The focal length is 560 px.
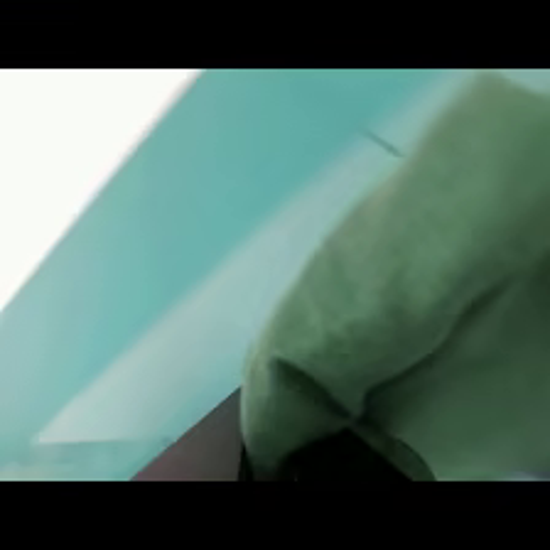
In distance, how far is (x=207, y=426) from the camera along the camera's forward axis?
0.434 feet
